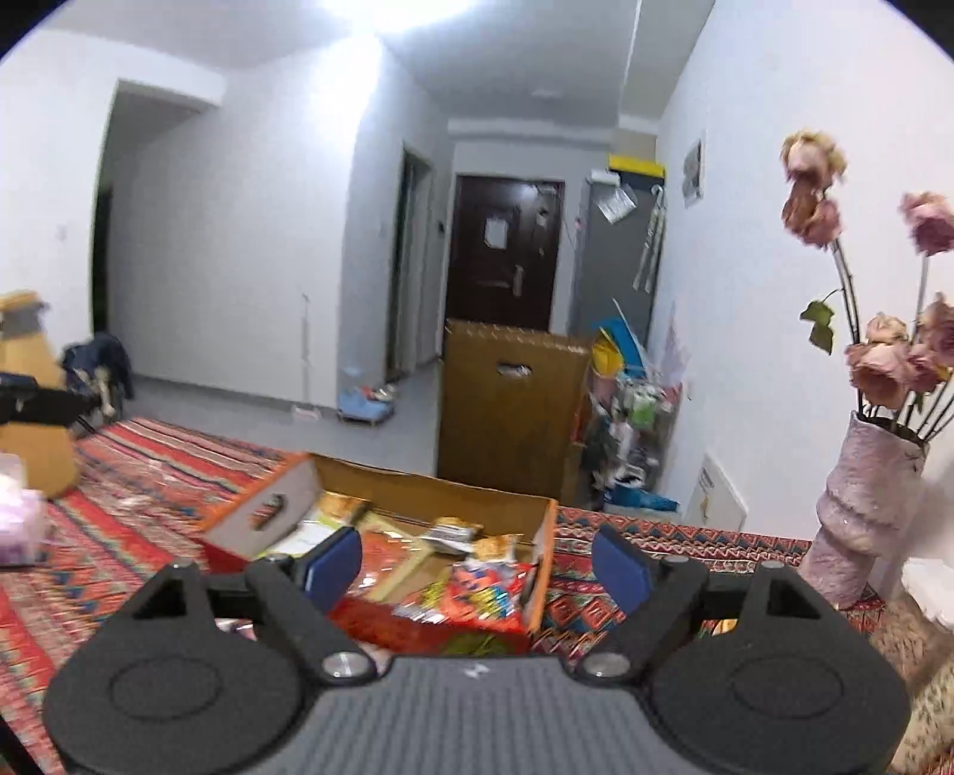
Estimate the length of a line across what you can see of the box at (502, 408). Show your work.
Actual size ~ 36.3 cm
Endpoints: (442, 399), (575, 419)
Size in pixels = sqrt((575 - 442)**2 + (419 - 399)**2) = 134 px
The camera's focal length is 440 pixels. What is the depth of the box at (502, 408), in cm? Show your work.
Depth = focal length * actual size / size in pixels = 440 * 36.3 / 134 = 119.2 cm
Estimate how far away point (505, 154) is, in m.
4.04
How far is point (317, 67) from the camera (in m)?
2.12
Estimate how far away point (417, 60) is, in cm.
246.2
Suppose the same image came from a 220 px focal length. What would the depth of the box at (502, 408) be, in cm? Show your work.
Depth = focal length * actual size / size in pixels = 220 * 36.3 / 134 = 59.6 cm
